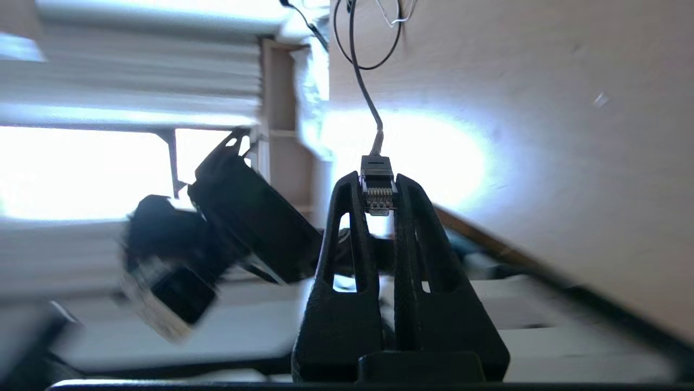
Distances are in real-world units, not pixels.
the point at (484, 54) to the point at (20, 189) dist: 9.6 ft
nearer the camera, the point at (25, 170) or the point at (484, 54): the point at (484, 54)
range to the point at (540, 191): 1.3 ft
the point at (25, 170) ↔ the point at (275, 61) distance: 5.8 ft
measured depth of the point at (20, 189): 7.4 ft
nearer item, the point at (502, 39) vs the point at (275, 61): the point at (502, 39)
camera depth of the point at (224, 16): 7.2 ft
